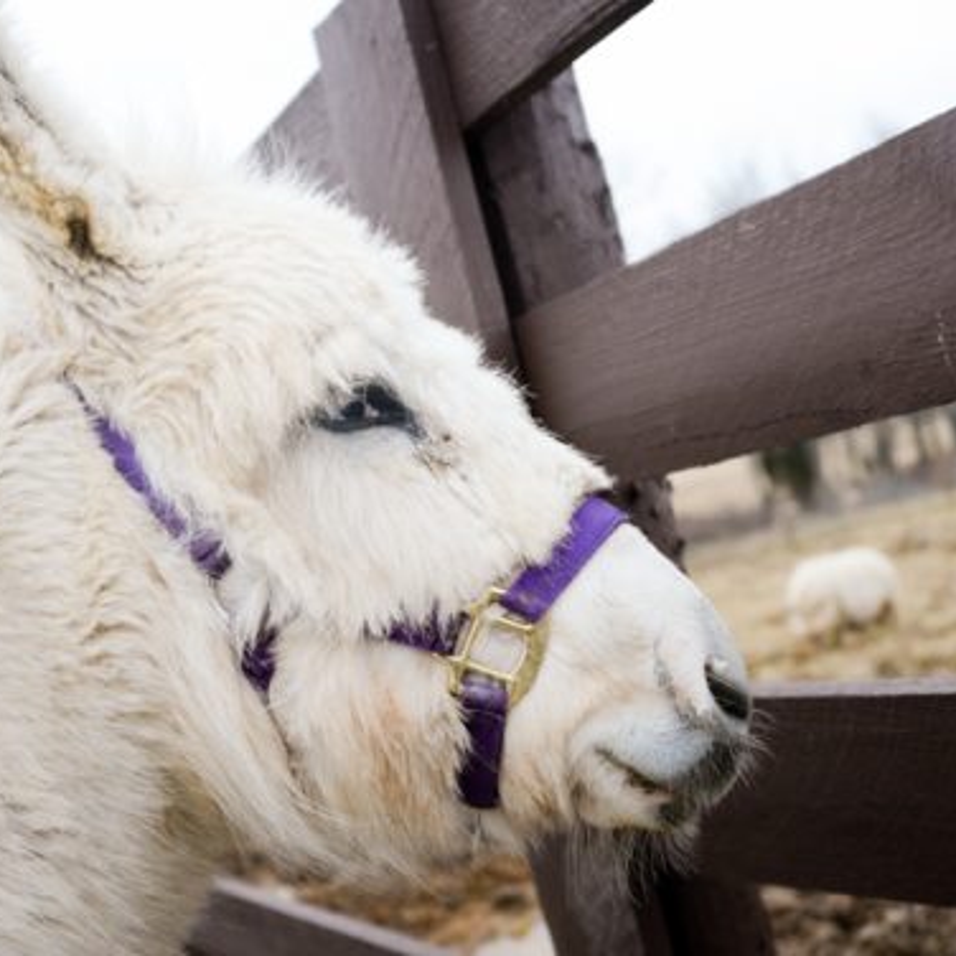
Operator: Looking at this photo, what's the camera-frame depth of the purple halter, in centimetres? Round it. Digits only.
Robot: 51
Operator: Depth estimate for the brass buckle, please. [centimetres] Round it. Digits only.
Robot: 51
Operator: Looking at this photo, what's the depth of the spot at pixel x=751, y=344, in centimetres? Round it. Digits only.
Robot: 54
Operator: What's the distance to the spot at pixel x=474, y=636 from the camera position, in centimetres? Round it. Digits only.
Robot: 51
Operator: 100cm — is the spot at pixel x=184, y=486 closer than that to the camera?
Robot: yes
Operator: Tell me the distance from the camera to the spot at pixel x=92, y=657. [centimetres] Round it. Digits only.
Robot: 48
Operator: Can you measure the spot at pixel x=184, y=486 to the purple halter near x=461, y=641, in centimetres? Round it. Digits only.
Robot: 16
